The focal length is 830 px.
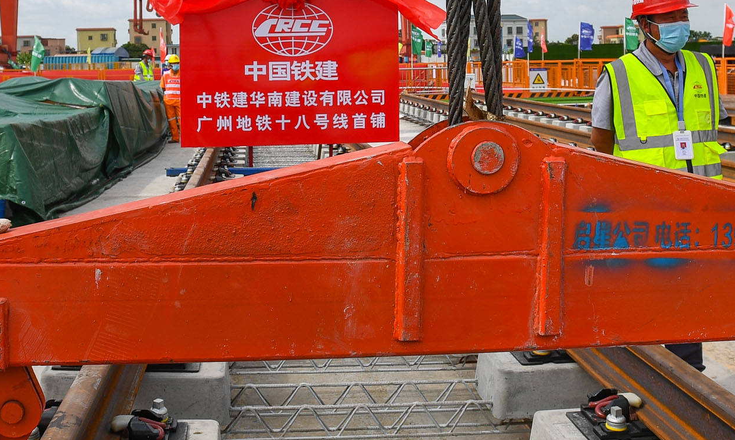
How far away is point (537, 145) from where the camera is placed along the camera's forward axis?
1.77 metres

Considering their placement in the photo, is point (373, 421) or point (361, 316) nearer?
point (361, 316)

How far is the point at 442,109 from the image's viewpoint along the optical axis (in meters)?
21.4

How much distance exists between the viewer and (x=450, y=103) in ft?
7.32

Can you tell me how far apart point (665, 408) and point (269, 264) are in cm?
217

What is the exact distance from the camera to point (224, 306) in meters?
1.76

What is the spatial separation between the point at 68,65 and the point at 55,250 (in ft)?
142

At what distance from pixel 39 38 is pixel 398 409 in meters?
51.4

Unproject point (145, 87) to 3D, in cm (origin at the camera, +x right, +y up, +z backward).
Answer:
(-516, 311, -1884)

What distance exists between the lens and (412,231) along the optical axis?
1.74 metres

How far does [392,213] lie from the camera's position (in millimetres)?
1755

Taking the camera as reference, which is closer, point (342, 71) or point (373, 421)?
point (373, 421)

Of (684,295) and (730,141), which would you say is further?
(730,141)

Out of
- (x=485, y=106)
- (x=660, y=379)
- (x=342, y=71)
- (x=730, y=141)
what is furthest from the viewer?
(x=730, y=141)

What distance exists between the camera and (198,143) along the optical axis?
20.6 ft

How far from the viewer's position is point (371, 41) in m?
6.26

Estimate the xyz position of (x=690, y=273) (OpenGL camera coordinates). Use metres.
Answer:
(0.71, -0.11, -1.88)

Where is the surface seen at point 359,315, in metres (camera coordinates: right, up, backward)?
(-0.02, -0.20, -1.80)

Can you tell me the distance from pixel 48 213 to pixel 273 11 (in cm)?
432

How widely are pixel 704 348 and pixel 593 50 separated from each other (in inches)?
1671

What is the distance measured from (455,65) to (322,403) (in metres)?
2.48

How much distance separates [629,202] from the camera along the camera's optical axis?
5.96 feet

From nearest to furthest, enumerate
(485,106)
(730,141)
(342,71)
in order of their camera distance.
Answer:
(485,106) < (342,71) < (730,141)
